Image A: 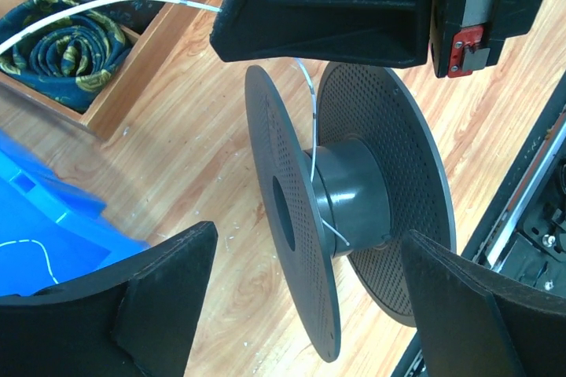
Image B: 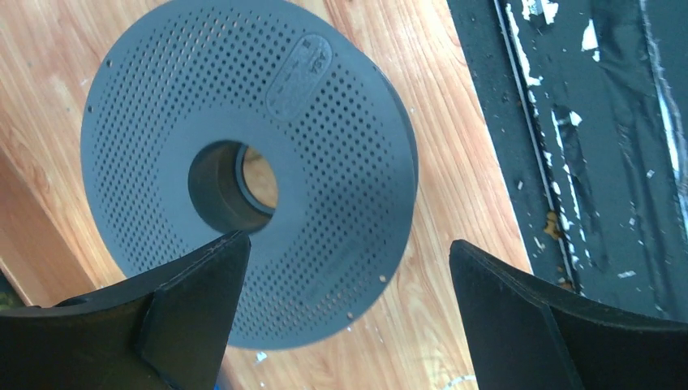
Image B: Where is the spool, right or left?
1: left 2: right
1: left
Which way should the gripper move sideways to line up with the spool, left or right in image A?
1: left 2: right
2: right
